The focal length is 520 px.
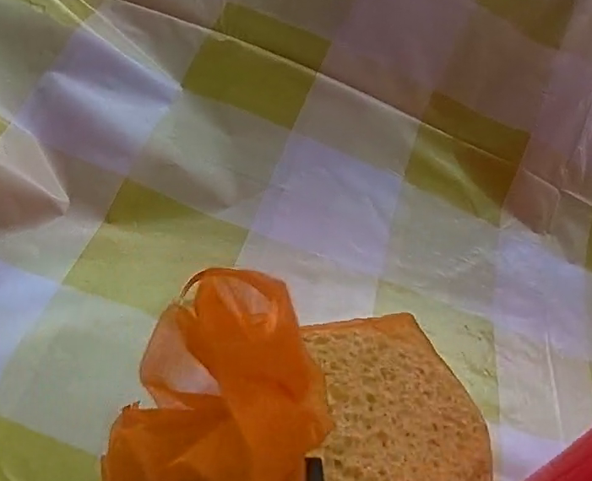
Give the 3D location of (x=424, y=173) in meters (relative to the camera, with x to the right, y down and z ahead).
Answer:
(0.062, -0.034, 0.249)

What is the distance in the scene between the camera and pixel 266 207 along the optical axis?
8.59 inches

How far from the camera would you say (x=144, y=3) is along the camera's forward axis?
0.774 feet

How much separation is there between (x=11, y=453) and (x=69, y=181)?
115 mm

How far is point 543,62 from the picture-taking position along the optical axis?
0.251 metres

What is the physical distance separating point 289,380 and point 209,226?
12.3 cm

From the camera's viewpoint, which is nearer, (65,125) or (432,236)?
(65,125)

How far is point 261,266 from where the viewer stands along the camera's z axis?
20.1 centimetres

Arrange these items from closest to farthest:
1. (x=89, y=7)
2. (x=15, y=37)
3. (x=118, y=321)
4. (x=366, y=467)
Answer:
(x=366, y=467) → (x=118, y=321) → (x=15, y=37) → (x=89, y=7)

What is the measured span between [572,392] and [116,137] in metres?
0.224

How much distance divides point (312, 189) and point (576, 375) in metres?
0.146

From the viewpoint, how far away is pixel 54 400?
137mm

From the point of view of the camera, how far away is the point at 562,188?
259 mm

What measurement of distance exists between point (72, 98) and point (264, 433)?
0.177 meters

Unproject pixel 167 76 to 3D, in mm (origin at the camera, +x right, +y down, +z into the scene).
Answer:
(-59, -79, 231)

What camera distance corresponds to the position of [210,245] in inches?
8.05

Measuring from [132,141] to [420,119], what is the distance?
140mm

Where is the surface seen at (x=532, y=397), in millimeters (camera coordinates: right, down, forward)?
(97, 60, 190)

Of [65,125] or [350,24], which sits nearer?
[65,125]

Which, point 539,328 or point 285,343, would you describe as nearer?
point 285,343

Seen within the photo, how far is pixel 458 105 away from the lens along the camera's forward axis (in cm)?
25.6

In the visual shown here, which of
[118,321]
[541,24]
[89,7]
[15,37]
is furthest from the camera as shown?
[541,24]

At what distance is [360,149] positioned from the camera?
0.801 feet
